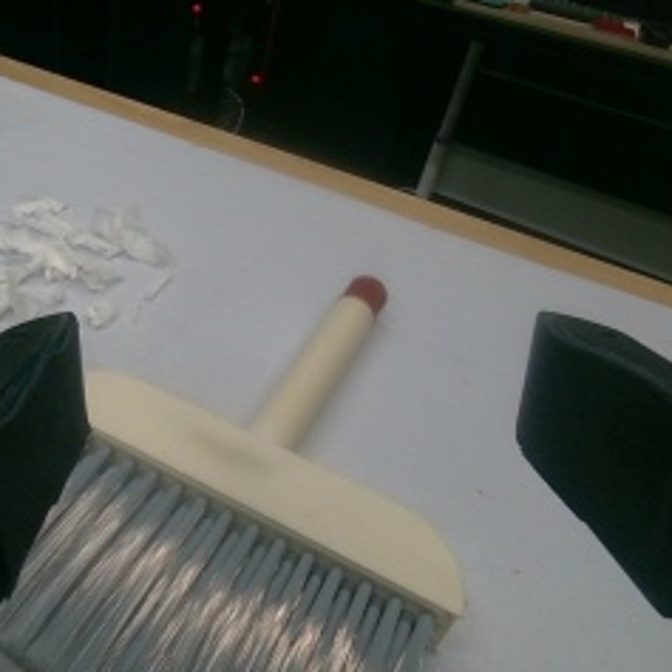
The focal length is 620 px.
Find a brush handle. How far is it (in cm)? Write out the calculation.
Location: (293, 404)
Edges: (304, 350), (342, 376)
Size in pixels = √((342 - 304)² + (376 - 350)²) = 46 px
Actual size ≈ 2.1 cm
Distance from the camera = focal length · actual size / size in pixels = 620 · 2.1 / 46 = 28.3 cm
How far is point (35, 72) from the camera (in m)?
0.642
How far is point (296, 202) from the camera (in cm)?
44.7
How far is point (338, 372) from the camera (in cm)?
29.2
